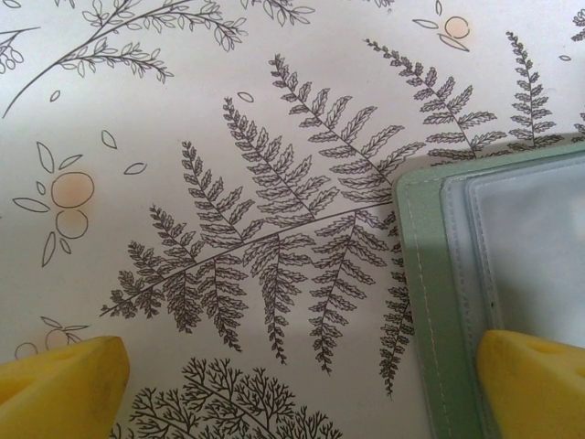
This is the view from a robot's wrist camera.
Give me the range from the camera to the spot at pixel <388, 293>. Close to 10.0cm.
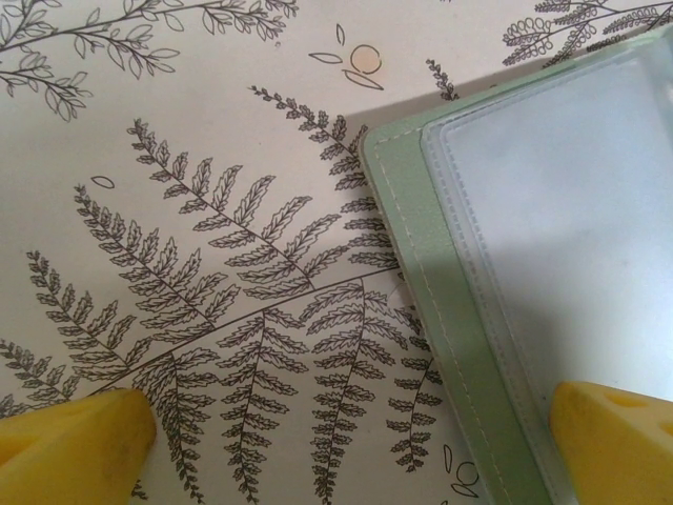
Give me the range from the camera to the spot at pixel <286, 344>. Close to 9.7cm.
